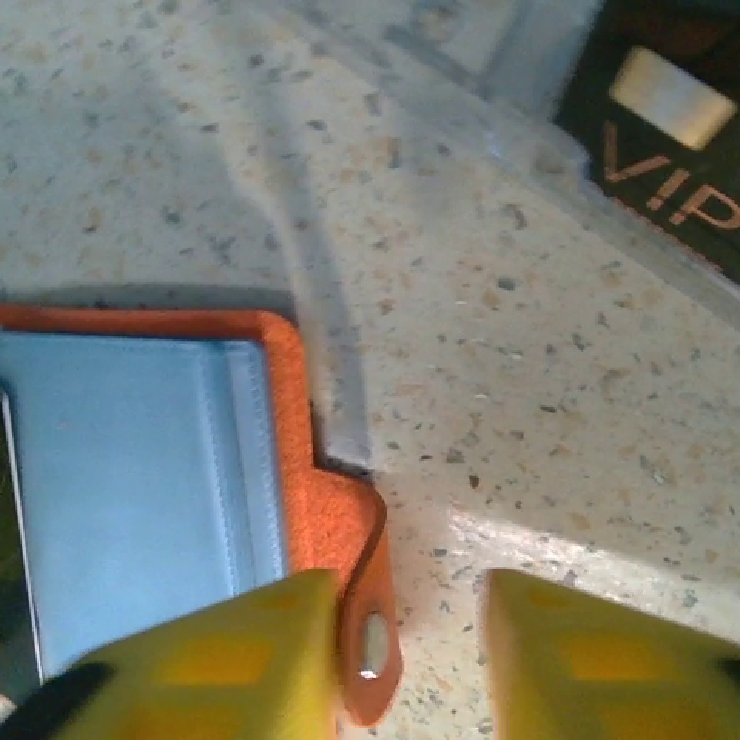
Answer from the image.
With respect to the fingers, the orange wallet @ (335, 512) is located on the left.
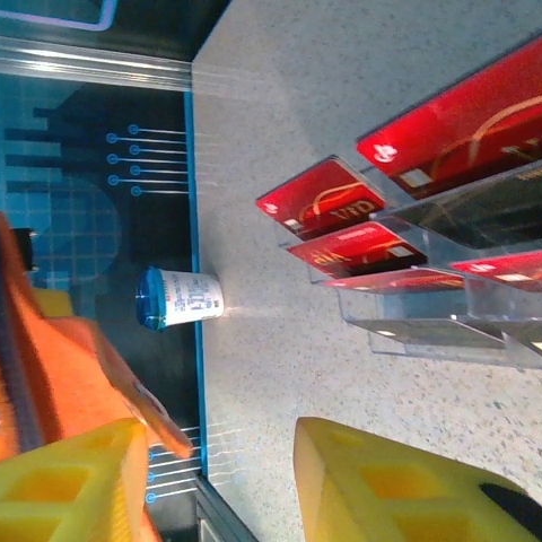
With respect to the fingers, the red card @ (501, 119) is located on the right.
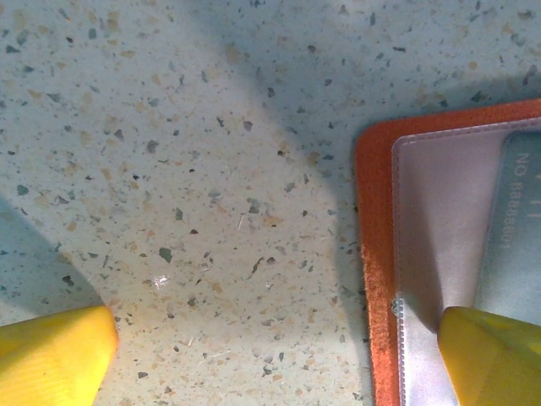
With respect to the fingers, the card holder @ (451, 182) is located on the right.
